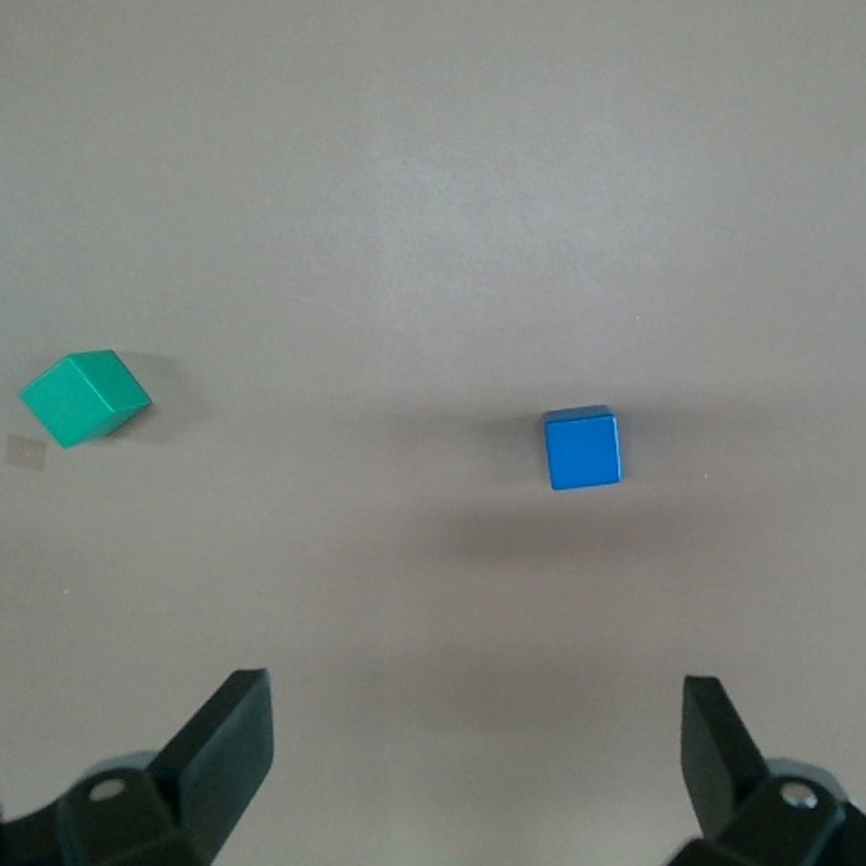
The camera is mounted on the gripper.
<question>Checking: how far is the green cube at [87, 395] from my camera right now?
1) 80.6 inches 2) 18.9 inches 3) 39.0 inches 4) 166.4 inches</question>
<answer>2) 18.9 inches</answer>
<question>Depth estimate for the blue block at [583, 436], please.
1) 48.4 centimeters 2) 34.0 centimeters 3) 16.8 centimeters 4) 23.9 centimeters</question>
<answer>1) 48.4 centimeters</answer>
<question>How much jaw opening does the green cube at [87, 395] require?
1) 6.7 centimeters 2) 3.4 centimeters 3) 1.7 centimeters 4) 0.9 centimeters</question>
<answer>1) 6.7 centimeters</answer>
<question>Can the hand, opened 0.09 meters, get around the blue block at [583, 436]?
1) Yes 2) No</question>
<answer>1) Yes</answer>
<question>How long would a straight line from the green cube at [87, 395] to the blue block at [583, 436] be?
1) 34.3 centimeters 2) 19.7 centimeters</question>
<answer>1) 34.3 centimeters</answer>
